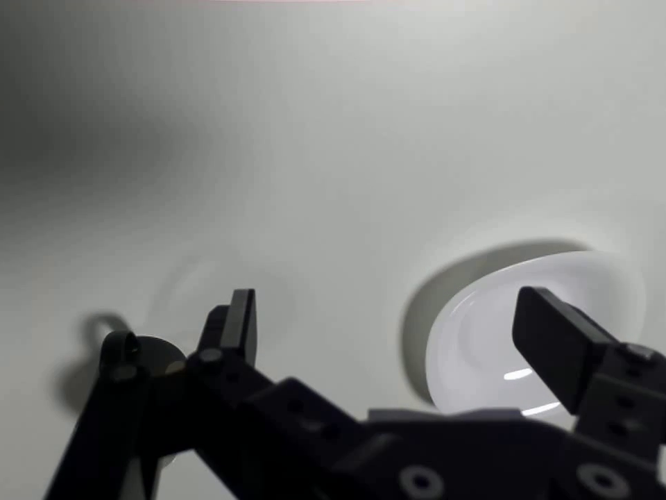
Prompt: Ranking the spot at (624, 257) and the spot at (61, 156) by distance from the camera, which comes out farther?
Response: The spot at (624, 257), by depth.

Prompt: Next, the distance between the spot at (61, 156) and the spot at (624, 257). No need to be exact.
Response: ~51 cm

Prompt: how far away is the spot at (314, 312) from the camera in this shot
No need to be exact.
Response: I'd say 46 cm.

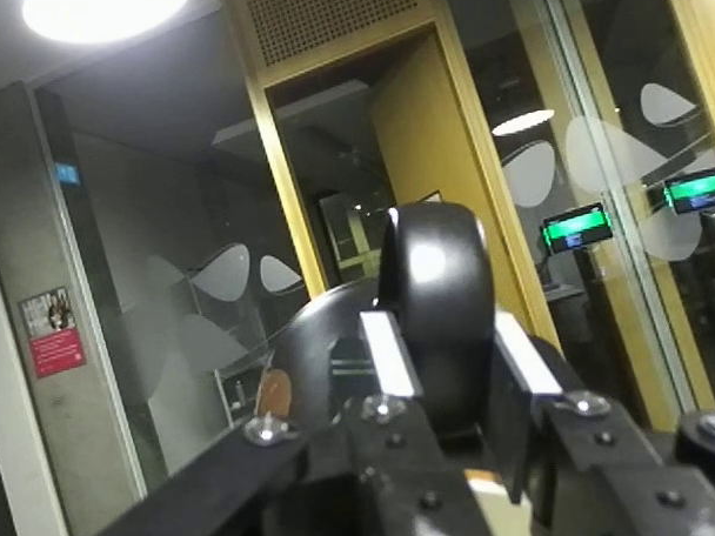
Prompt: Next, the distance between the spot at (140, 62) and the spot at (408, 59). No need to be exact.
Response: ~148 cm

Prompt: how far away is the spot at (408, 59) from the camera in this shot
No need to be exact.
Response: I'd say 412 cm.

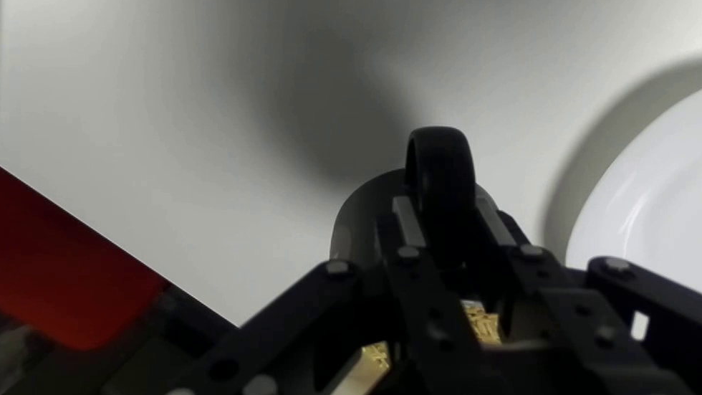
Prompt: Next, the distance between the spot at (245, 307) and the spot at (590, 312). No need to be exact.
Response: ~46 cm

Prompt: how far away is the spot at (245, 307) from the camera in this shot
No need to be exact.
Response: I'd say 52 cm.

